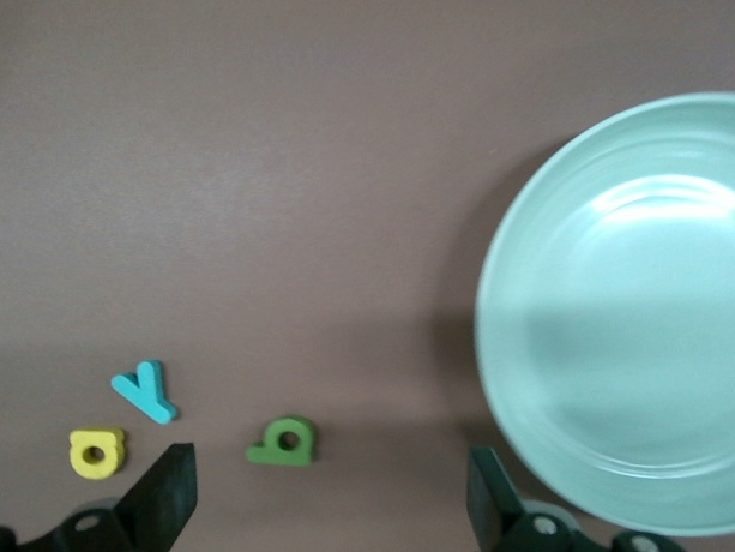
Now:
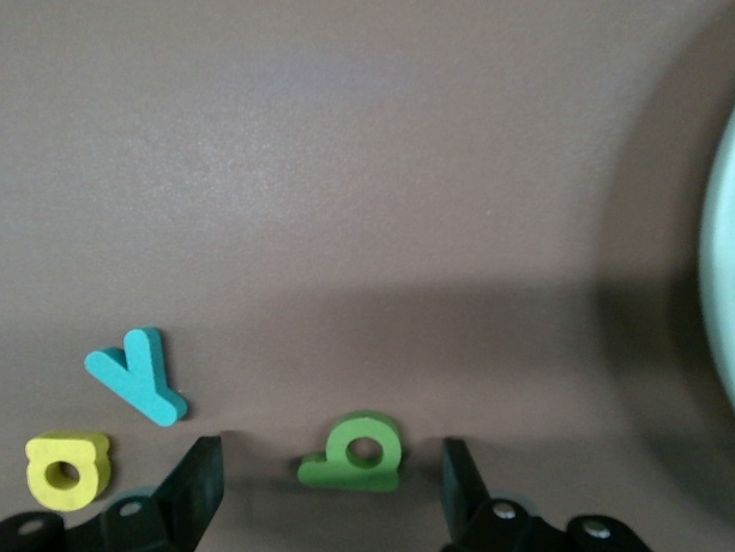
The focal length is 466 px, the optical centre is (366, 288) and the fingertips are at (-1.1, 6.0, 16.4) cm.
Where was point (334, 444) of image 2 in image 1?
[269, 436]
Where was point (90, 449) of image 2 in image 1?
[112, 438]
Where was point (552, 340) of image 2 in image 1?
[405, 358]
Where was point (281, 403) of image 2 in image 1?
[236, 409]
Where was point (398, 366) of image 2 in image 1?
[310, 384]
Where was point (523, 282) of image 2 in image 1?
[389, 321]
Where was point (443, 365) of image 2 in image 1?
[337, 382]
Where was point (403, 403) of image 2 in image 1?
[313, 406]
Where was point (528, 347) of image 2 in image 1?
[390, 365]
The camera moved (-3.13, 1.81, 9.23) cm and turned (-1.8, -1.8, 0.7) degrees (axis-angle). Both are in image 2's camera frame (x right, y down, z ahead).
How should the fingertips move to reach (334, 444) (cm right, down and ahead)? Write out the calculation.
In image 1: (269, 436)
Lens distortion: small
Without the rotation = (269, 436) rotated by (1.8, 1.8, -0.7) degrees = (287, 420)
Shift in x = 287 - 334 = -47 px
Pixels from centre = 287 - 366 = -79 px
Depth = (focal length * move right - pixels from centre * move ahead) / shift = (466 * (-3.13) - (-79) * 9.23) / (-47) = (-1458.58 - (-729.17)) / (-47) = -729.41 / (-47) = 15.5 cm
Right of the camera = (x - centre x) * depth / focal length = (334 - 366) * 15.5 / 466 = -1.1 cm
Down from the camera = (y - centre y) * depth / focal length = (444 - 288) * 15.5 / 466 = 5.2 cm
From the fingertips = (right, down, depth) - fingertips = (-1.1, 5.2, 15.5) - (-1.1, 6.0, 16.4) = (0.0, -0.8, -0.9) cm
Between the fingers? yes
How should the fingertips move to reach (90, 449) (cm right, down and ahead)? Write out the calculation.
In image 1: (112, 438)
Lens distortion: small
Without the rotation = (112, 438) rotated by (1.8, 1.8, -0.7) degrees = (135, 423)
Shift in x = 135 - 90 = 45 px
Pixels from centre = 135 - 366 = -231 px
Depth = (focal length * move right - pixels from centre * move ahead) / shift = (466 * (-3.13) - (-231) * 9.23) / 45 = (-1458.58 - (-2132.13)) / 45 = 673.55 / 45 = 15.0 cm
Right of the camera = (x - centre x) * depth / focal length = (90 - 366) * 15.0 / 466 = -8.9 cm
Down from the camera = (y - centre y) * depth / focal length = (449 - 288) * 15.0 / 466 = 5.2 cm
From the fingertips = (right, down, depth) - fingertips = (-8.9, 5.2, 15.0) - (-1.1, 6.0, 16.4) = (-7.8, -0.8, -1.4) cm
Between the fingers? no
